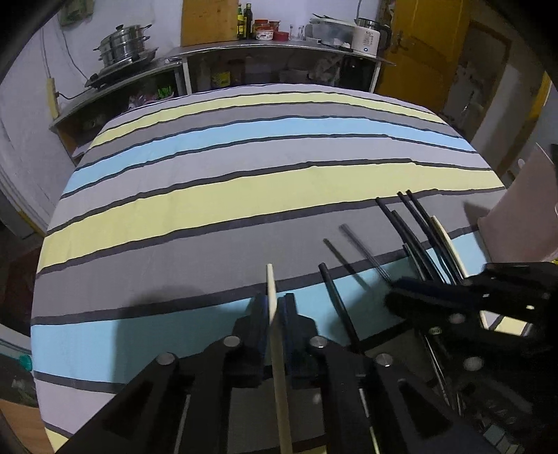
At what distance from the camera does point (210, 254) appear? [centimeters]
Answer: 14.0 cm
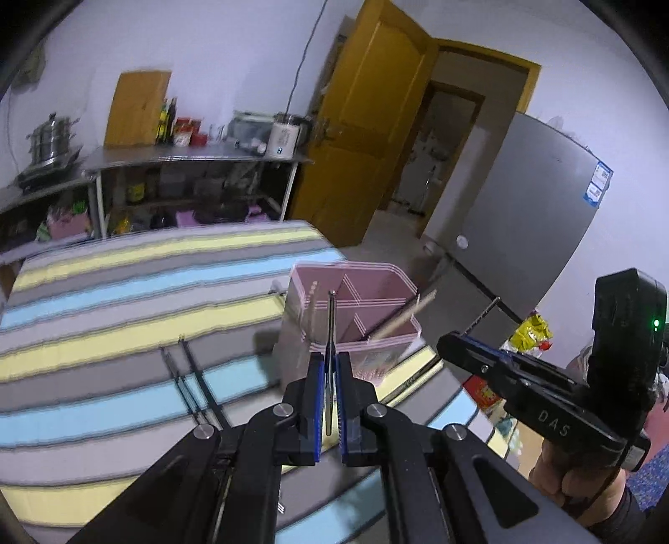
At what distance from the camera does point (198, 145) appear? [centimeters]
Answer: 107.8 cm
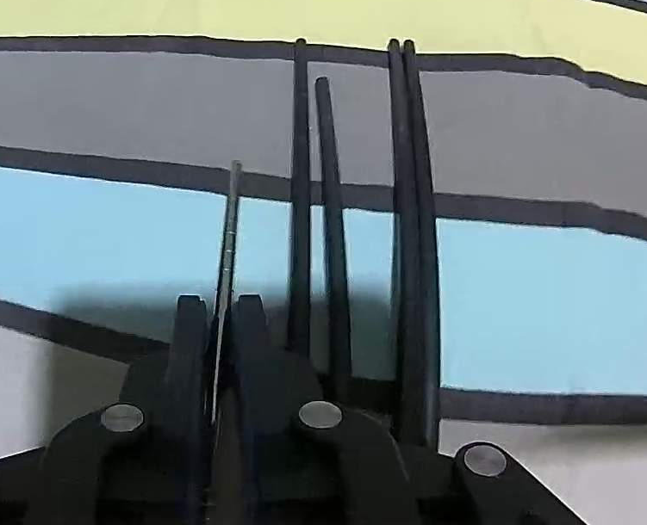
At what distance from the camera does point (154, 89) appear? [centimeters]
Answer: 15.9 cm
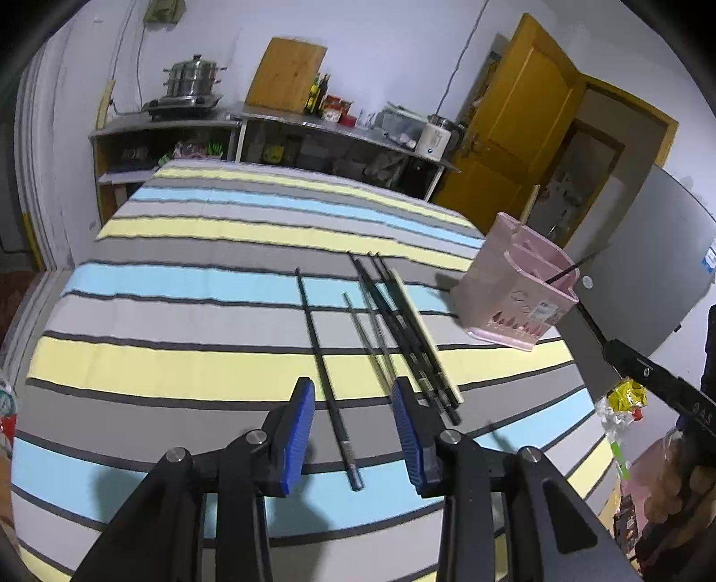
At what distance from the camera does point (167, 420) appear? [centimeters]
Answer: 15.6 cm
